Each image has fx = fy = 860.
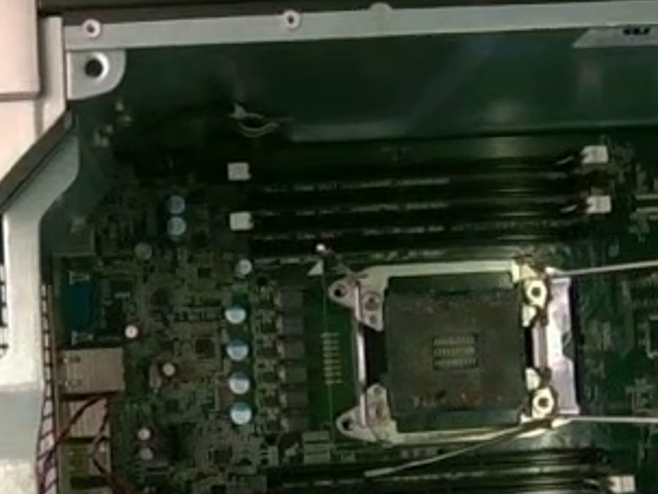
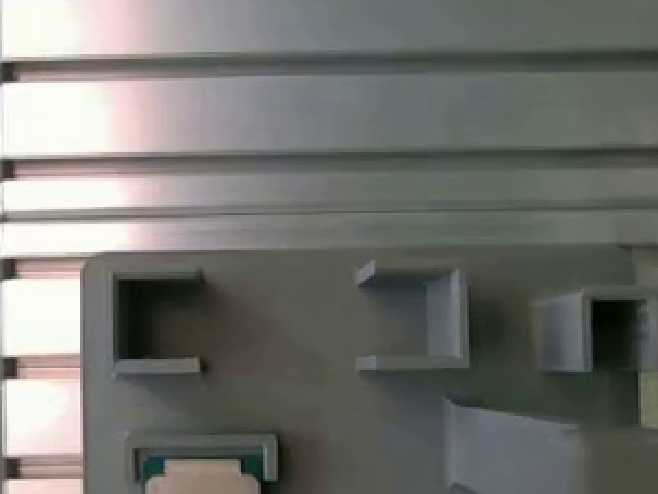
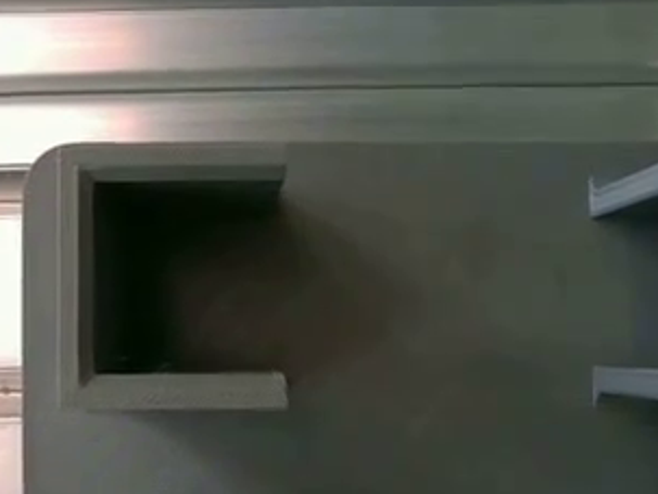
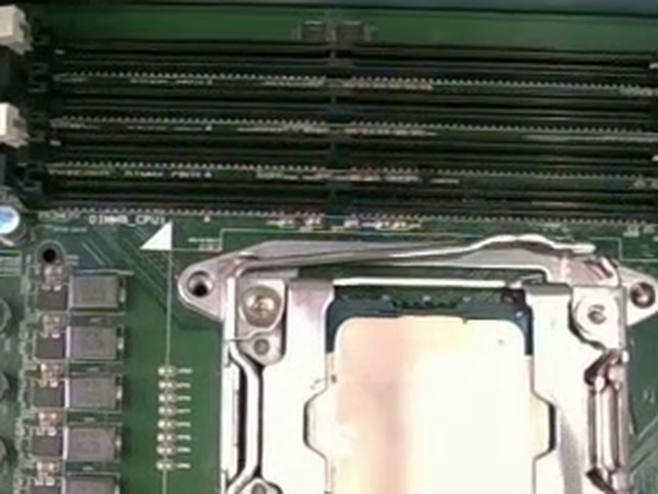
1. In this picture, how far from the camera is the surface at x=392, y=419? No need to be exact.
175mm
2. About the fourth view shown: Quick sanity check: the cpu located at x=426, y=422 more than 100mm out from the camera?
yep
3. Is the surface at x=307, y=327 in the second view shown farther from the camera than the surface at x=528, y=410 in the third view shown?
yep
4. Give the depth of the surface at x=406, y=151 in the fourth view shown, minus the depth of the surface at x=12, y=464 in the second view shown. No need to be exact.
-133mm
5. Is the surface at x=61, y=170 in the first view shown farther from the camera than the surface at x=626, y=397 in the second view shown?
nope
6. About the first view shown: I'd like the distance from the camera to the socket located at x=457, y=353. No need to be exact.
370mm
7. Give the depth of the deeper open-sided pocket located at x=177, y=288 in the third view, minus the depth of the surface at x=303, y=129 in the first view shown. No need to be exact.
-196mm
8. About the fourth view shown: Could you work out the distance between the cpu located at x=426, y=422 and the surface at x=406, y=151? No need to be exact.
59mm
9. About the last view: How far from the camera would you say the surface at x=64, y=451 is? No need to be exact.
167mm
